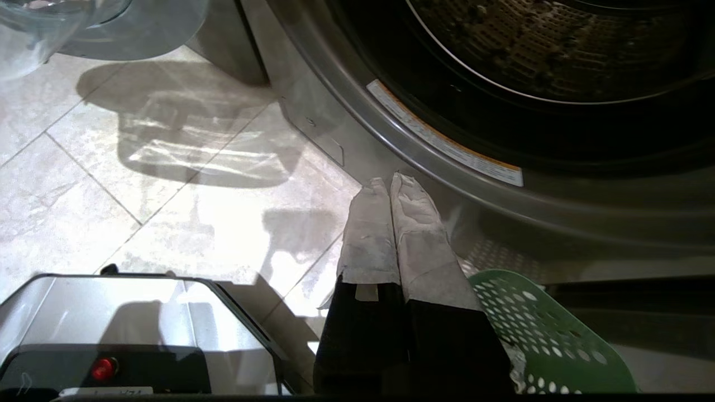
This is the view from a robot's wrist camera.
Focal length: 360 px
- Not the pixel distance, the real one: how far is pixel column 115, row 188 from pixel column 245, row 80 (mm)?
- That's roughly 385 millimeters.
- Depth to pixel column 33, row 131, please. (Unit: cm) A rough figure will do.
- I'd estimate 84 centimeters.
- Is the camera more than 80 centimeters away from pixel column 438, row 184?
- No.
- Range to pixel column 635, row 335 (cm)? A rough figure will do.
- Roughly 50 centimeters from the viewpoint.
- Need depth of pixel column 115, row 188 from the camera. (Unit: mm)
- Somewhere near 809 millimeters.
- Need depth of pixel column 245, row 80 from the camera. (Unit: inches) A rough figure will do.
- 34 inches or so.
